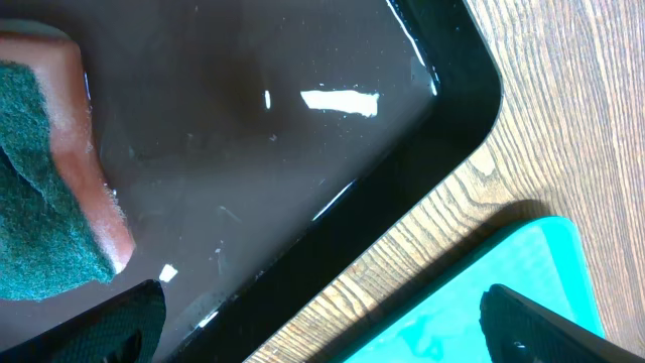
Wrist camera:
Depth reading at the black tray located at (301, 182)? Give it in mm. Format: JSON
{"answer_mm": 173}
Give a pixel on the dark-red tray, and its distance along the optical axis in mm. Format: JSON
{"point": null, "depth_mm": null}
